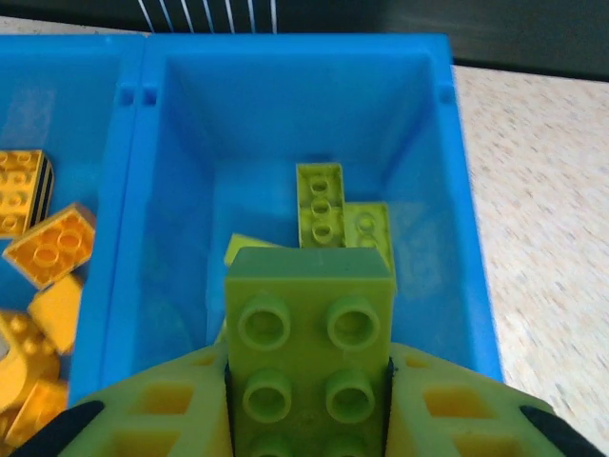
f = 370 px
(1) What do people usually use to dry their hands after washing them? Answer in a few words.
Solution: A towel
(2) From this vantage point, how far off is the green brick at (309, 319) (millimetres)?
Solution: 72
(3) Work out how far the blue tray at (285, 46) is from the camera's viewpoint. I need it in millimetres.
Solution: 187
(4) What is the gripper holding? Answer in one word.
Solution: Brick
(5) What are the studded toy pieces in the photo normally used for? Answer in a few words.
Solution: Building things in play
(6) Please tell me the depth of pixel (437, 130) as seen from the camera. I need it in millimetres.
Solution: 180
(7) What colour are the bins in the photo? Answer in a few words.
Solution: Bright blue
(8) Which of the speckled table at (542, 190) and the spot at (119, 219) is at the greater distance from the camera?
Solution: speckled table
